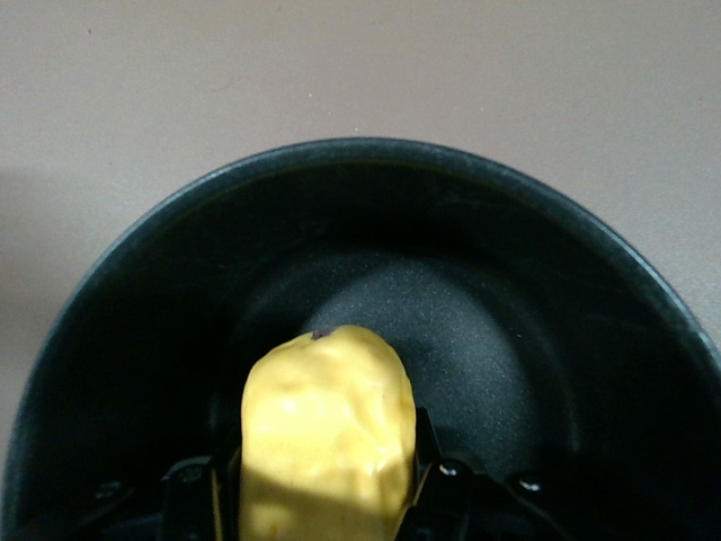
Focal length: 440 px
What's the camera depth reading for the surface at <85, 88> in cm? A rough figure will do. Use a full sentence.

The camera sees the surface at <85, 88> at a depth of 22 centimetres.

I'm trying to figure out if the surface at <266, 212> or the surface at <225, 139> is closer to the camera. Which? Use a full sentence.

Checking the surface at <266, 212> against the surface at <225, 139>, the one with less depth is the surface at <266, 212>.

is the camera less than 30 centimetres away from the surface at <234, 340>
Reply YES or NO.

YES

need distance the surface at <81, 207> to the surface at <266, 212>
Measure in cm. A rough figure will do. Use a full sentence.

The segment joining the surface at <81, 207> and the surface at <266, 212> has a length of 14 centimetres.

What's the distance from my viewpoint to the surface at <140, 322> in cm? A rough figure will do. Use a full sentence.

The surface at <140, 322> appears at a camera distance of 13 centimetres.

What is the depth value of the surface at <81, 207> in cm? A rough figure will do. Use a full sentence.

The surface at <81, 207> sits 21 centimetres from the camera.

